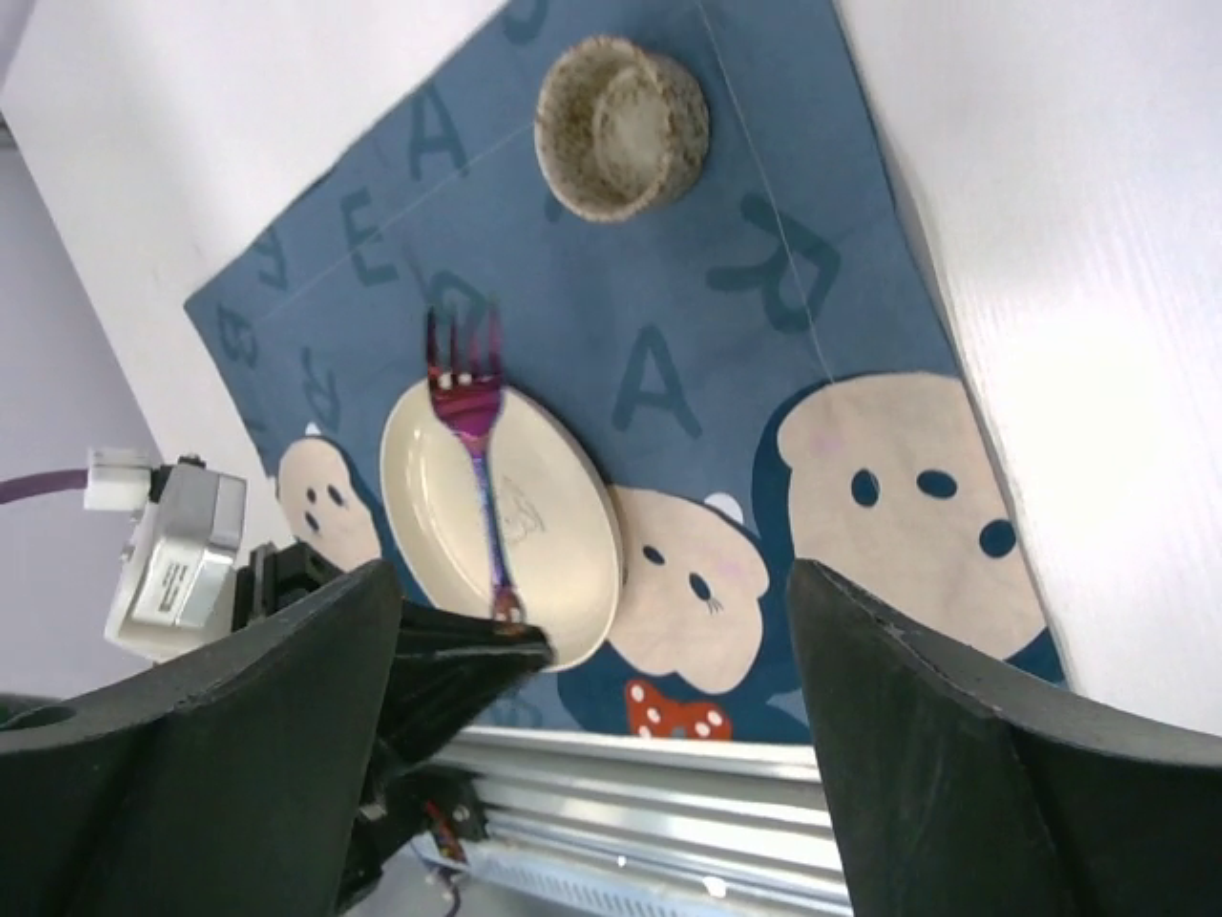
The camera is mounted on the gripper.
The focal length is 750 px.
**Question:** Jaw opening for the speckled cup?
a. 0.05 m b. 0.20 m c. 0.08 m d. 0.12 m
**Answer:** c

**Question:** What distance is there between the plate seen at (554, 505) and the speckled cup seen at (621, 115)?
a. 0.22 m b. 0.40 m
**Answer:** a

**Question:** Which one is closer up, the speckled cup or the plate?
a. the speckled cup b. the plate
**Answer:** a

